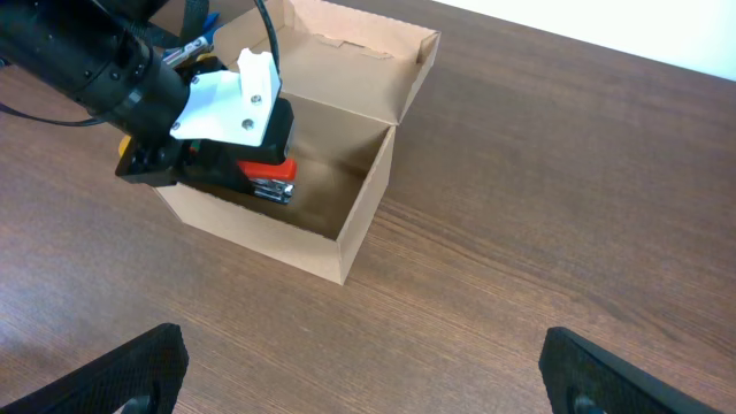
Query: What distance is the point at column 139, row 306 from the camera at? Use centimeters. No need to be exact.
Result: It's roughly 37 cm from the lens.
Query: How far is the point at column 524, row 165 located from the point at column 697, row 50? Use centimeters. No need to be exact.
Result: I get 34 cm.
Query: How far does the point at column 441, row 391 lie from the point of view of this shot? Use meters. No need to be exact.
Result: Its depth is about 0.33 m.
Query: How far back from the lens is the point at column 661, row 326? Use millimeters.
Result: I'd say 360 mm.
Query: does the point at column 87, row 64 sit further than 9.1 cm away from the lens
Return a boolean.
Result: True
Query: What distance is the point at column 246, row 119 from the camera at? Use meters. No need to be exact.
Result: That's 0.24 m.
